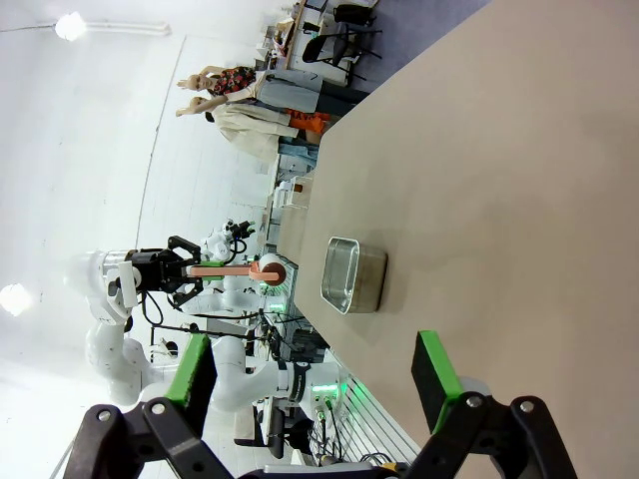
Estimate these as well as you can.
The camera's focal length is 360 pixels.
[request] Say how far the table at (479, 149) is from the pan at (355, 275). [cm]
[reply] 27
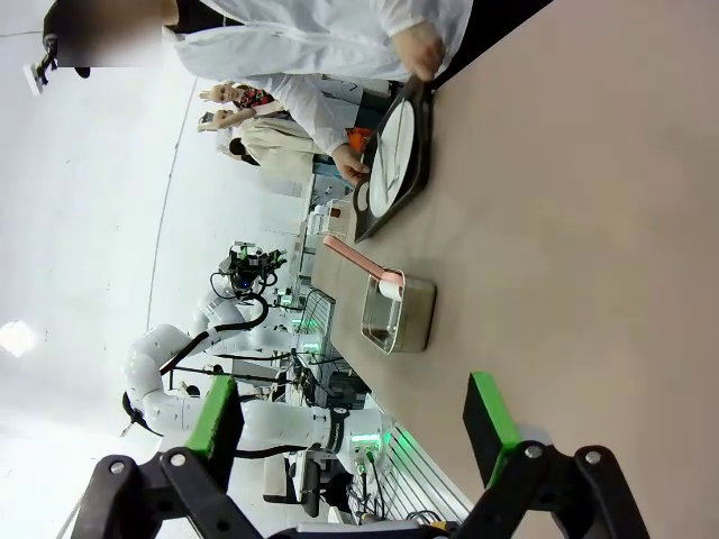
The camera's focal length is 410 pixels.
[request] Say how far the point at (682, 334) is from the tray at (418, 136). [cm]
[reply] 60
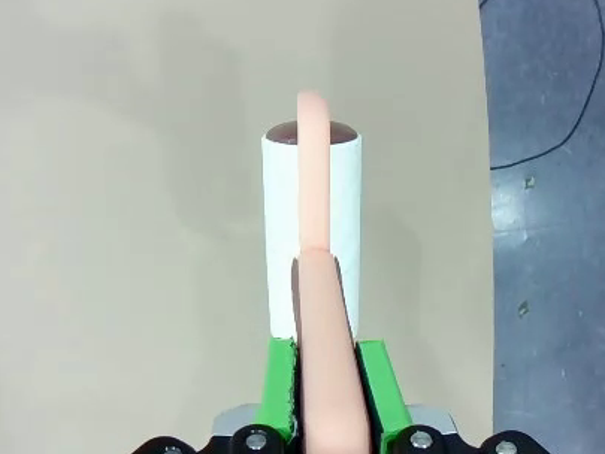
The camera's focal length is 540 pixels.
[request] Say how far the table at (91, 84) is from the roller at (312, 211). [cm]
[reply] 24
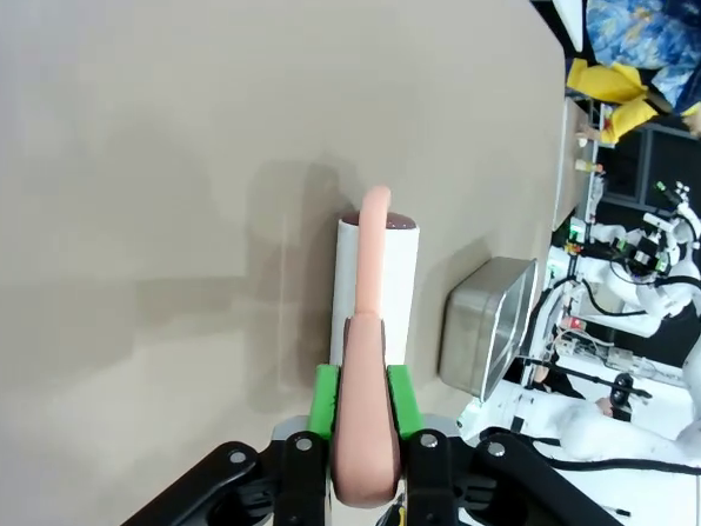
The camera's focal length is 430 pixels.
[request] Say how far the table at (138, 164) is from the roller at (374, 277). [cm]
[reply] 10
